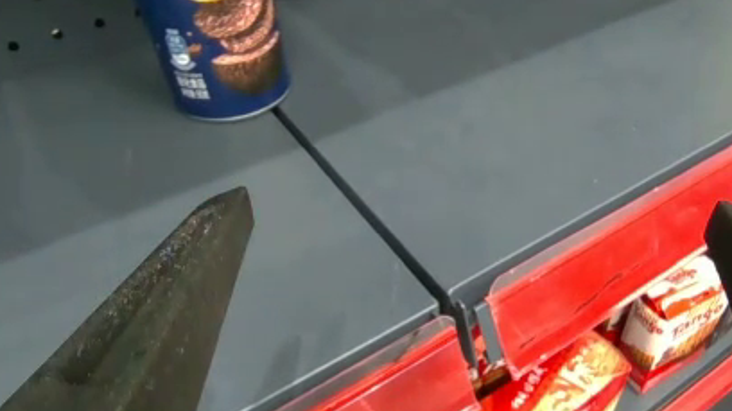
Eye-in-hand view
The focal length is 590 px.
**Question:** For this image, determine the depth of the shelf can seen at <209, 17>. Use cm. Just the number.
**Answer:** 27.5

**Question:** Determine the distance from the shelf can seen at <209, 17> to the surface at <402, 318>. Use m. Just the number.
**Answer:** 0.161

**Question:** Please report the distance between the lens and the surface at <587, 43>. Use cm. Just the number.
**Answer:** 32.8

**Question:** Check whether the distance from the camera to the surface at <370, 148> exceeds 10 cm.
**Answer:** Yes.

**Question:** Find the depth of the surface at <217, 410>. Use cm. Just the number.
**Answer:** 19.0

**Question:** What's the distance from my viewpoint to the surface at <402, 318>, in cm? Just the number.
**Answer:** 21.0

